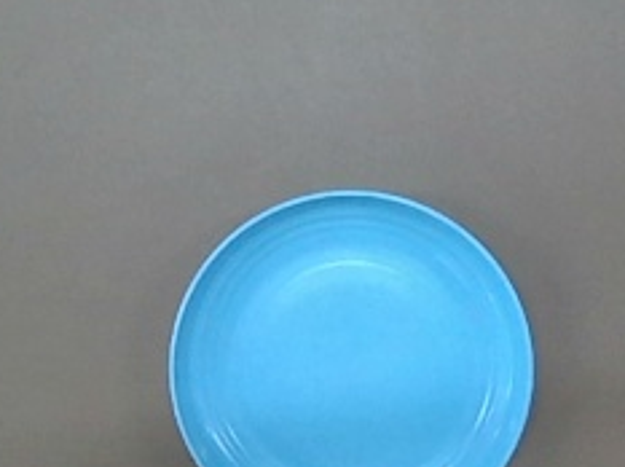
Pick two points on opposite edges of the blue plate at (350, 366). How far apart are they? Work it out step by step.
Actual size ≈ 19.7 cm
Edges: (170, 369), (532, 369)
Size in pixels = 532 - 170 = 362 px
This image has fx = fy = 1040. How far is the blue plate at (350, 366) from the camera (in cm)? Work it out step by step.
Depth = focal length · actual size / size in pixels = 1040 · 19.7 / 362 = 56.6 cm
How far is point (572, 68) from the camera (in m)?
0.568
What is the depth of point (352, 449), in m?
0.587
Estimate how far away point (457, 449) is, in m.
0.581
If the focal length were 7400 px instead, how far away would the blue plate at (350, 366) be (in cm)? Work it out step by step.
Depth = focal length · actual size / size in pixels = 7400 · 19.7 / 362 = 402.7 cm
